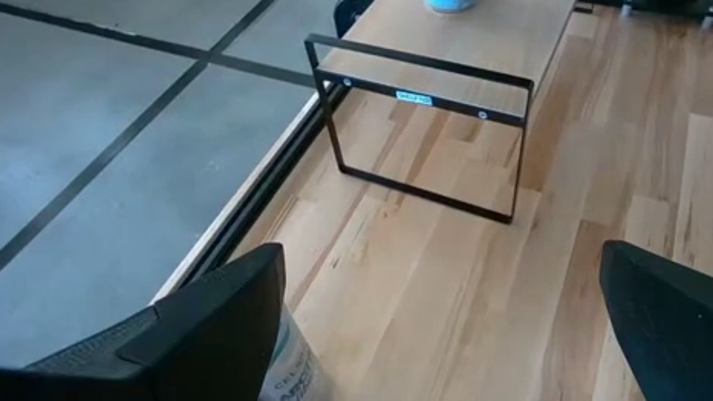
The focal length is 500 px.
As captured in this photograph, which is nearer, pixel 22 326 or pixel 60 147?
pixel 22 326

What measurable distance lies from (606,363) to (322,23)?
7.237 feet

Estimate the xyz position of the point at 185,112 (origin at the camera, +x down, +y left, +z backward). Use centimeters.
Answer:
(-36.0, 68.9, -206.6)

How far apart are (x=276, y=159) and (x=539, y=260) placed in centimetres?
31.1

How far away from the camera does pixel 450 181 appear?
0.538 m

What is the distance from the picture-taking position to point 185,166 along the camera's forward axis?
1866 mm

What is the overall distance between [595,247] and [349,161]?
28.1 cm

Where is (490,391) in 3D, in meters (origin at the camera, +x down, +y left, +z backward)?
(0.155, -0.110, -0.400)

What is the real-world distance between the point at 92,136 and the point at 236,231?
1.806m

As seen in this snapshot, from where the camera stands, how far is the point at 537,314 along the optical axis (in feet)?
1.416

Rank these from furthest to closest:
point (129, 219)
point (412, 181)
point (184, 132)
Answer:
1. point (184, 132)
2. point (129, 219)
3. point (412, 181)

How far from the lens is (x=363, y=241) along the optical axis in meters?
0.508

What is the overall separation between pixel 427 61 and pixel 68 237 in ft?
5.569

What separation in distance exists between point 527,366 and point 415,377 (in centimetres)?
9.4

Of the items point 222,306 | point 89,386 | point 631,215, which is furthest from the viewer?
point 631,215

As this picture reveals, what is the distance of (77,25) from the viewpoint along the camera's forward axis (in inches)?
103.72

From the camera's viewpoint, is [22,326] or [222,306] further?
[22,326]

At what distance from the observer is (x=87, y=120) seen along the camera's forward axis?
2.127 meters

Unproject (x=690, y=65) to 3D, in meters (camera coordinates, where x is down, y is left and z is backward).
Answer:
(-0.173, -0.428, -0.589)

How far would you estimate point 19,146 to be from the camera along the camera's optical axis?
2.081 metres

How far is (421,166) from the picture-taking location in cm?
55.7

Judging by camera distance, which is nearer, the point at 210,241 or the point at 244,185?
the point at 210,241

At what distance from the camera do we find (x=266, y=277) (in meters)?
0.097
